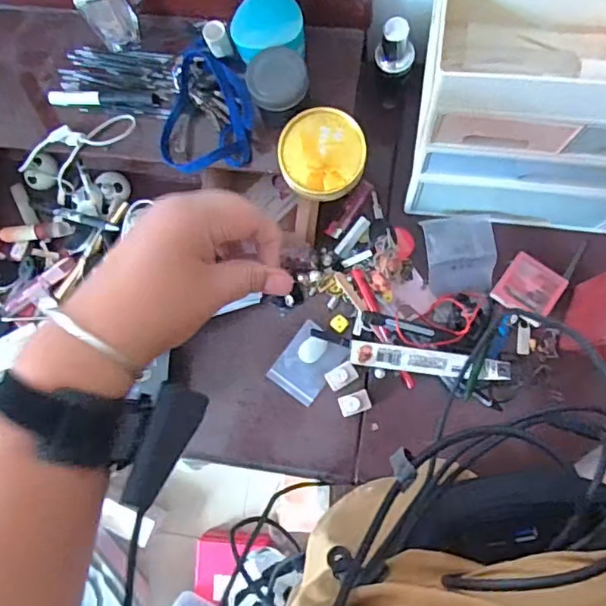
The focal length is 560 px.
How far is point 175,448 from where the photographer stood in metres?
0.313

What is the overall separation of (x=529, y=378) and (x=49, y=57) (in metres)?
0.631

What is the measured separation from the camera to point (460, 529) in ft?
1.212

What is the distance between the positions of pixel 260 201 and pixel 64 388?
1.332ft

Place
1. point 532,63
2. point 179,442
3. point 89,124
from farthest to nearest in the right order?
point 89,124 → point 532,63 → point 179,442

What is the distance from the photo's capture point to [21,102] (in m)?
0.605

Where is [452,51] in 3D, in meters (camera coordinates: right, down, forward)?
(0.104, -0.175, 0.389)

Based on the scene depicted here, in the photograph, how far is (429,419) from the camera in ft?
2.019

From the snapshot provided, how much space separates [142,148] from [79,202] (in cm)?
14.0

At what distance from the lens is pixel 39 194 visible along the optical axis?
69.3 cm

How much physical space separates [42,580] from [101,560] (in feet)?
3.246

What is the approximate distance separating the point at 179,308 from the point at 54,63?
1.464 feet

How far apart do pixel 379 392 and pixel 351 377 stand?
4.9 cm

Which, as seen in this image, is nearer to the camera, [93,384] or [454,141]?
[93,384]

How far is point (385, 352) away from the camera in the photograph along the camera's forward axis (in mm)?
591

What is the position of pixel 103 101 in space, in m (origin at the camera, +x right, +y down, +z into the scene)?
(-0.211, -0.213, 0.588)

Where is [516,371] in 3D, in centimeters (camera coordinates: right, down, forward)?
(23.4, 7.5, 61.0)

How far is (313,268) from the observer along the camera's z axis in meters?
0.641

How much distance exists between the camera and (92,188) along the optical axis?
26.17 inches

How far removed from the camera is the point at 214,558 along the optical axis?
1192 mm

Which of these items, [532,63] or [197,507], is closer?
[532,63]

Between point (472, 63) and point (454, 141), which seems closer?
point (472, 63)

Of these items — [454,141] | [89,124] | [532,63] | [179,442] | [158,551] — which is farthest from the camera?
[158,551]
